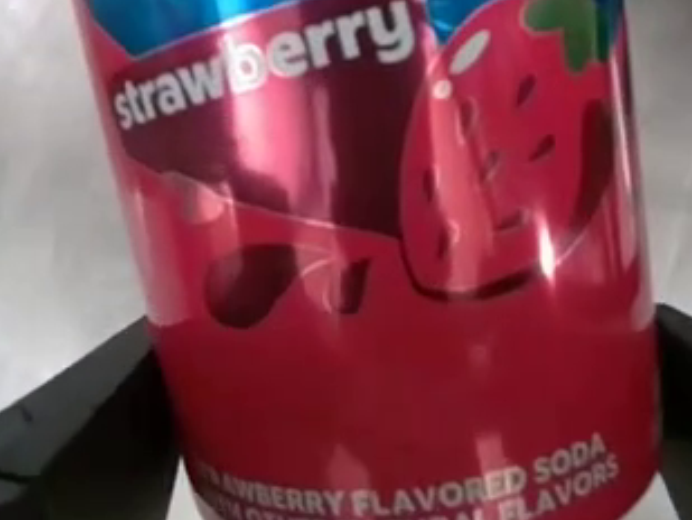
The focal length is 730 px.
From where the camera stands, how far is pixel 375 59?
6.7 cm

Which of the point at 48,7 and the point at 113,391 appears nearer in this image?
the point at 113,391

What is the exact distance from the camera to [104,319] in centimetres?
13.8

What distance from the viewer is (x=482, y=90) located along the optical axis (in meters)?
0.069

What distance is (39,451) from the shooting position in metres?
0.064

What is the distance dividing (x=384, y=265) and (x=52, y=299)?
0.089 meters

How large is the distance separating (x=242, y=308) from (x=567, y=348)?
3.4 centimetres

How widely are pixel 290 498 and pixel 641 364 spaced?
42 mm

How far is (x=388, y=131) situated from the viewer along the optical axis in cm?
6.8

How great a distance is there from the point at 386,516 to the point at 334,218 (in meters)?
0.031

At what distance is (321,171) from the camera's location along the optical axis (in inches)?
2.72

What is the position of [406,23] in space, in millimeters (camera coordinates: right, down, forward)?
(6, -22, 66)

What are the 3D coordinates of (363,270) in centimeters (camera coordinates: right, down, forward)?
(0.2, 0.1, 7.1)

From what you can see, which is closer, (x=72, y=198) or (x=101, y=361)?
(x=101, y=361)

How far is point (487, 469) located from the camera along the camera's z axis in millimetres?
75

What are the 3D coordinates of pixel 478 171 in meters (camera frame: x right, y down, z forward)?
(0.013, -0.009, 0.070)

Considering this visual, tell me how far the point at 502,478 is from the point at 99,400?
0.042 metres

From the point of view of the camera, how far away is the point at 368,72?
0.219 feet

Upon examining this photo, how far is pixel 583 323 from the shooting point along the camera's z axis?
7.7 cm

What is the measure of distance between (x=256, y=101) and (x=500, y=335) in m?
0.033

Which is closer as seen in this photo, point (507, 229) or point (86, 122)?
point (507, 229)
